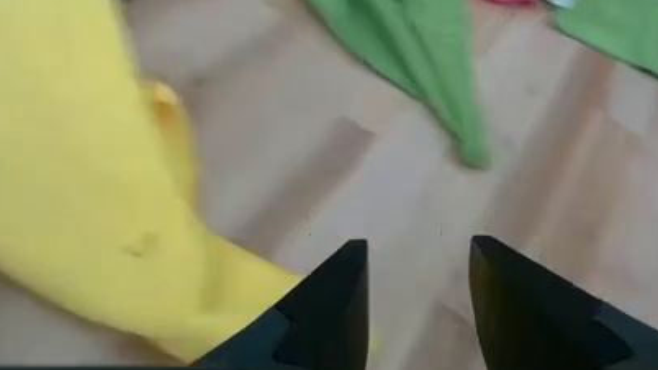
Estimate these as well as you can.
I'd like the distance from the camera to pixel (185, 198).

Somewhere near 30.5 cm.

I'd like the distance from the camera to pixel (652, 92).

Somewhere near 49.4 cm.

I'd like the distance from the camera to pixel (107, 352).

Somewhere near 27.1 cm.

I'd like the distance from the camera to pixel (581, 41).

Somewhere near 51.9 cm.

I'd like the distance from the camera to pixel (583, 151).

Somewhere near 42.5 cm.

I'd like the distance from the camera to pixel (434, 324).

Somewhere near 31.3 cm.

